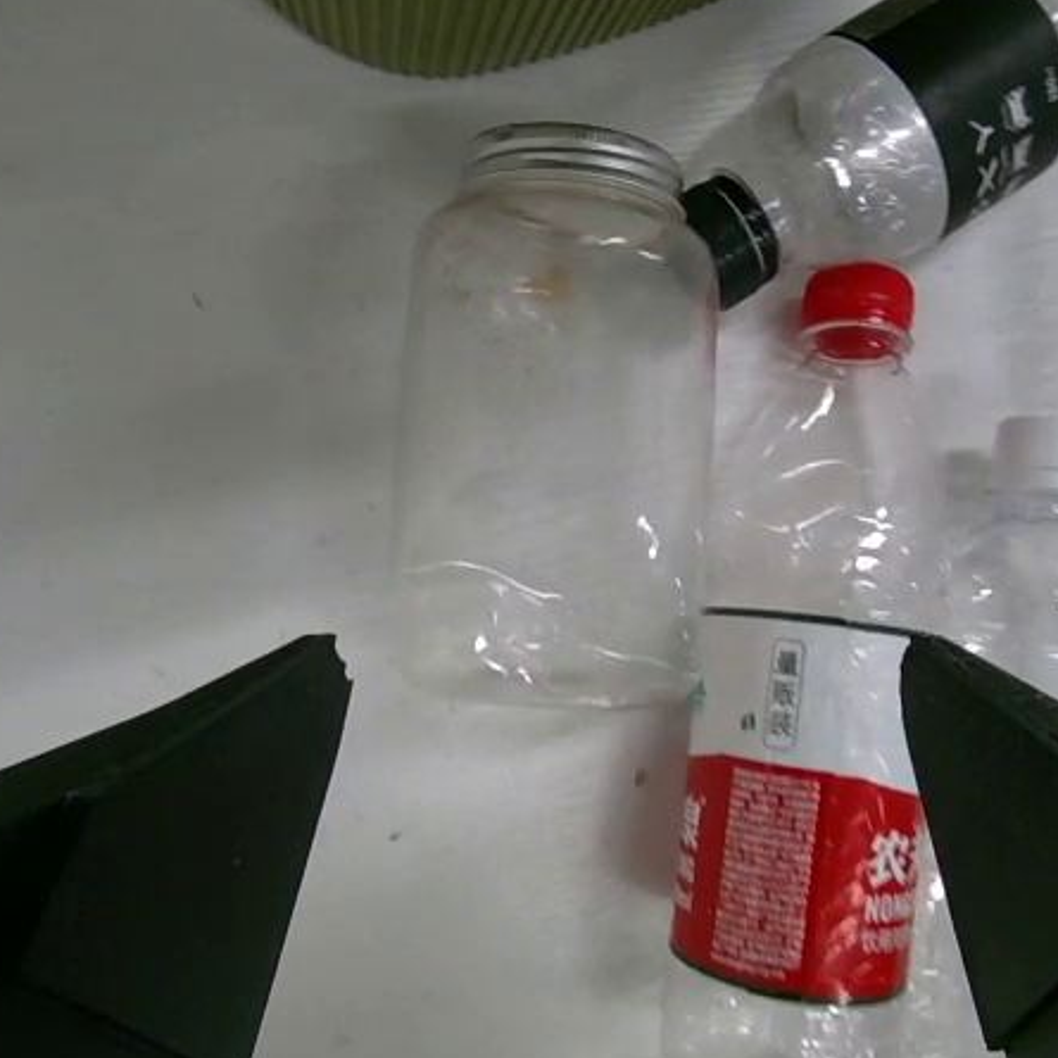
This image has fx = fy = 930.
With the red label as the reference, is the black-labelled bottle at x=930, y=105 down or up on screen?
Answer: up
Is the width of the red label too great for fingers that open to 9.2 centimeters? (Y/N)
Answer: N
